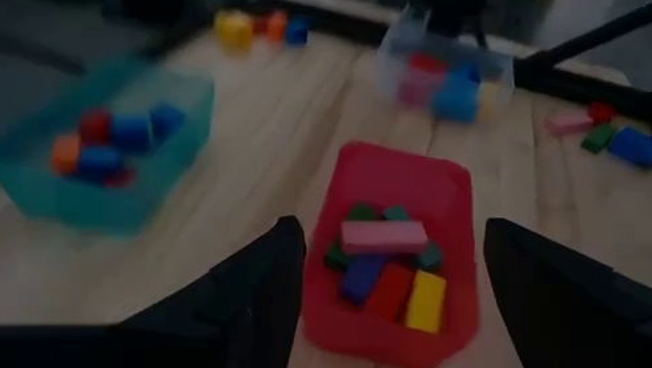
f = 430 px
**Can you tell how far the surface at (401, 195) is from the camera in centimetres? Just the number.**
43.1

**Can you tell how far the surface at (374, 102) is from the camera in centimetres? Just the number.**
59.3

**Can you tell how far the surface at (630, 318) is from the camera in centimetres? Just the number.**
5.8

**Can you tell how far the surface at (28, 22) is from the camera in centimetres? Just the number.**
236.4

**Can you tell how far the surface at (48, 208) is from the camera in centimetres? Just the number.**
37.8

